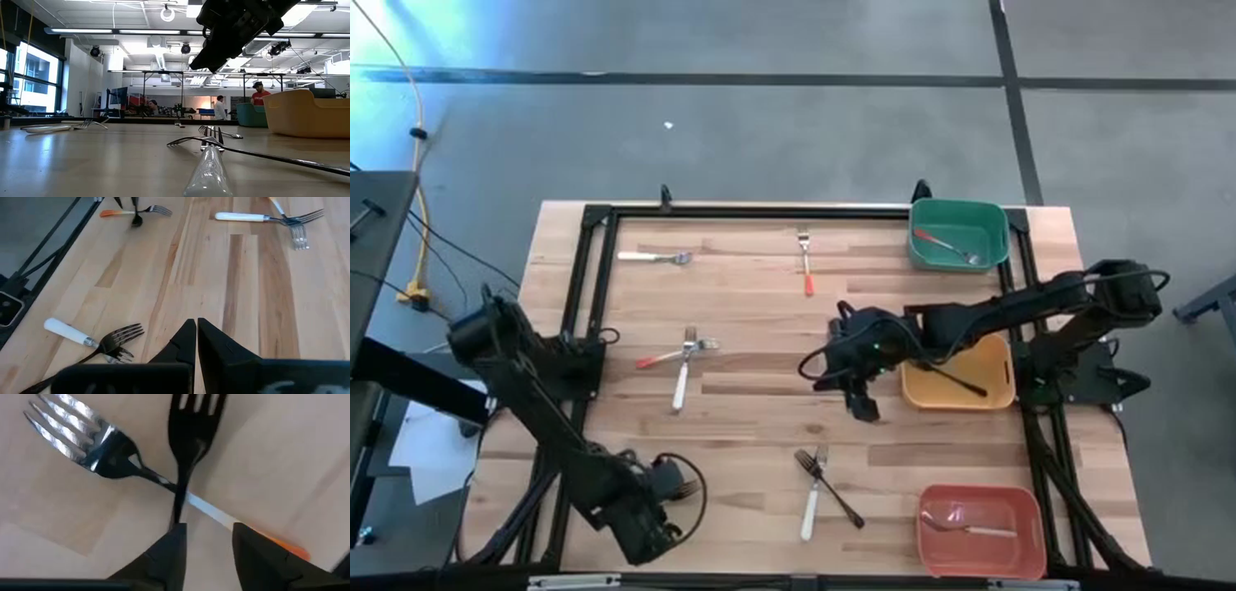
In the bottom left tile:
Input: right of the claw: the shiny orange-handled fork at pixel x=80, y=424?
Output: No
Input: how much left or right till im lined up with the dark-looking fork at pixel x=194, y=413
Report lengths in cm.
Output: 0.9 cm to the left
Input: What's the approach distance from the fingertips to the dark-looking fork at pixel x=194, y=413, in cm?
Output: 1.5 cm
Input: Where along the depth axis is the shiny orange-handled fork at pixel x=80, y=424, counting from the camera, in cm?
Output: 9.6 cm
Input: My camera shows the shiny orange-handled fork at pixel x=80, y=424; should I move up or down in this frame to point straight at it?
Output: Up
